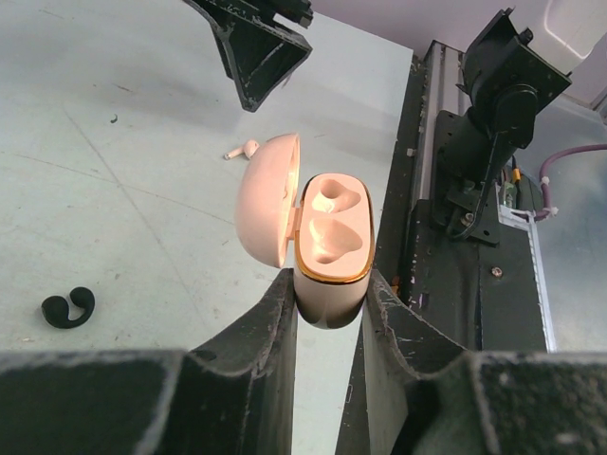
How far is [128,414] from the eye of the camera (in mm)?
33

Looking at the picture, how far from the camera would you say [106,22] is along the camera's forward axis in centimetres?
46.4

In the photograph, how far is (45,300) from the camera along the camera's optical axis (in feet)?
0.816

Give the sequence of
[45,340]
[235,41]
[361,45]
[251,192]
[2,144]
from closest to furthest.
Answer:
[251,192] < [45,340] < [235,41] < [2,144] < [361,45]

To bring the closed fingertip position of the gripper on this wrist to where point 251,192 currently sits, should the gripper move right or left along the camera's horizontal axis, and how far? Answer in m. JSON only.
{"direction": "left", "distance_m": 0.025}

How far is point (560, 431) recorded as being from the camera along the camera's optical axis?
0.095 feet

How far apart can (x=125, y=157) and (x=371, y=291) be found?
0.292 m

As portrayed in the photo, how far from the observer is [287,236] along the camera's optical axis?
115 mm

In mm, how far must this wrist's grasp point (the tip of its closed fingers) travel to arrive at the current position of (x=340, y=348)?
147

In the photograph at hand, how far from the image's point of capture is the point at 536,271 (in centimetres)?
36.1

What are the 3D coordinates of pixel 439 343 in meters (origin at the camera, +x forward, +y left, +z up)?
(0.081, -0.028, -0.024)

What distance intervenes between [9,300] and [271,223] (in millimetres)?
230

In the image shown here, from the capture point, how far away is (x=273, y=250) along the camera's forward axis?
10.6cm

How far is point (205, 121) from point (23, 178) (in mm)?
153

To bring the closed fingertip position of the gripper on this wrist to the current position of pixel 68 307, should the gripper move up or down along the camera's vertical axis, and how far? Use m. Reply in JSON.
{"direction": "down", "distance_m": 0.031}

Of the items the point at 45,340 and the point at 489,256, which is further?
the point at 489,256

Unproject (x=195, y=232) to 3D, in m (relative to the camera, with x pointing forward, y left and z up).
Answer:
(0.315, 0.080, -0.004)

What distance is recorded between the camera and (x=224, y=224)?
0.325m

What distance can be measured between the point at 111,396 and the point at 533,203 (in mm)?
478

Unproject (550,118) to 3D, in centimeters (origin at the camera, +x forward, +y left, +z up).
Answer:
(56.8, -36.6, 16.1)

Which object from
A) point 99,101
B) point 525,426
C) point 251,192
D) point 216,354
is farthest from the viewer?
point 99,101

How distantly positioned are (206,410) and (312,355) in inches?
9.25

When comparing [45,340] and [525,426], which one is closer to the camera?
[525,426]

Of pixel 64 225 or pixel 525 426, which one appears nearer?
pixel 525 426

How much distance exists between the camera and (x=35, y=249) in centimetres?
28.1

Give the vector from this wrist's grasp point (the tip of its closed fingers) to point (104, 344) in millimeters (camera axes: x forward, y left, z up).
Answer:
(103, 128, -51)

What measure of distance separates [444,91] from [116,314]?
48.0 centimetres
